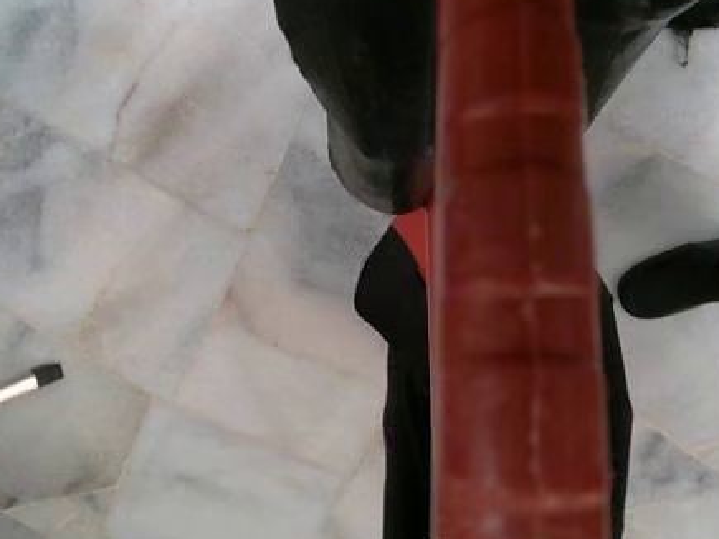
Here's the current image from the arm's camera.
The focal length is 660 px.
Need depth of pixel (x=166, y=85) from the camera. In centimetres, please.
75.9 cm.
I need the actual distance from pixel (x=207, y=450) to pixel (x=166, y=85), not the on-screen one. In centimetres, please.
47.4 cm.
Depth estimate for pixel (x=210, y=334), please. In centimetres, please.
84.2 cm.
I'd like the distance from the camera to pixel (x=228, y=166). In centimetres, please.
77.1 cm.
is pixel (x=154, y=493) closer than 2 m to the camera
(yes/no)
Yes.
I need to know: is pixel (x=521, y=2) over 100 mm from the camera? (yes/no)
No.
